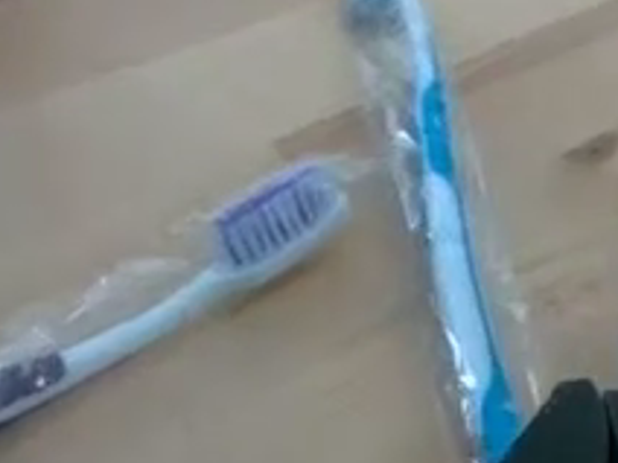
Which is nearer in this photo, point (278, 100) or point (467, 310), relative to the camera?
point (467, 310)

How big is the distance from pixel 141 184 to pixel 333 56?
0.219 ft

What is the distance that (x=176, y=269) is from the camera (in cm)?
19.9

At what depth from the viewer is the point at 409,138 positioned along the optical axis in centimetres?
22.8

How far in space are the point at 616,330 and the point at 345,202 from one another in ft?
0.22

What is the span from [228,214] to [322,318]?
29 mm

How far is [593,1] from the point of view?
0.931 ft

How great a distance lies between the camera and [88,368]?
192 millimetres

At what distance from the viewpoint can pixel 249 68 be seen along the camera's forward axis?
0.853 ft

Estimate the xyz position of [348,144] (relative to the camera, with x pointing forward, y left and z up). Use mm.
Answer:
(238, -11, 22)

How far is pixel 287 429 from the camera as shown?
0.18 m

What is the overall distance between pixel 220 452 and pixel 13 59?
5.18 inches

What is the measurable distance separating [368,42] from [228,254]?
94mm

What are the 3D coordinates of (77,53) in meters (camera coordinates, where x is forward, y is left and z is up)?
(0.265, 0.058, 0.046)

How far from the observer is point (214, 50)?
0.869 ft

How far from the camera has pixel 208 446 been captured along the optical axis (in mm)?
181

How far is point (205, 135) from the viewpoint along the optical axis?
0.792 ft

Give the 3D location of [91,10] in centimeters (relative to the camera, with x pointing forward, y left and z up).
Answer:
(27.9, 5.7, 6.0)

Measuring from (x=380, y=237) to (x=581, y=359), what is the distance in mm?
54
